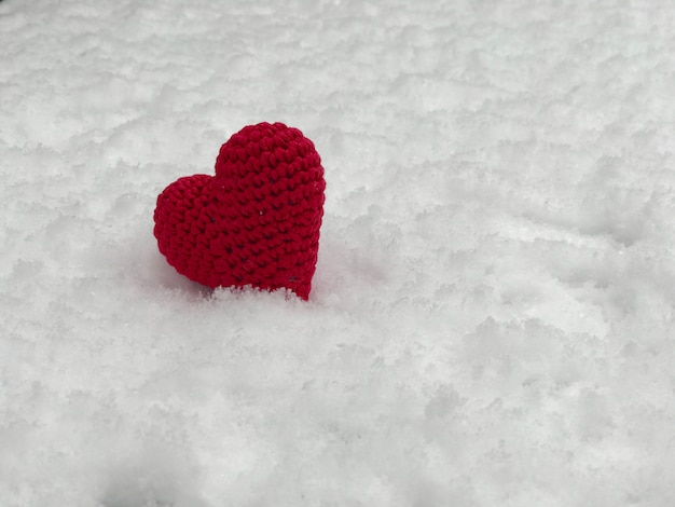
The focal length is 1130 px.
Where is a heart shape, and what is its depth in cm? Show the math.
Position in the image: (247, 214)
Endpoints: (178, 272), (318, 155)
Size in pixels = sqrt((318 - 178)^2 + (272 - 155)^2) = 182 px
Physical size ≈ 6.8 cm
Distance = focal length * physical size / size in pixels = 1130 * 6.8 / 182 = 42.2 cm
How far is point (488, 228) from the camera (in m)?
0.482
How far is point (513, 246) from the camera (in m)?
0.468
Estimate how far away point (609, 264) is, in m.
0.457
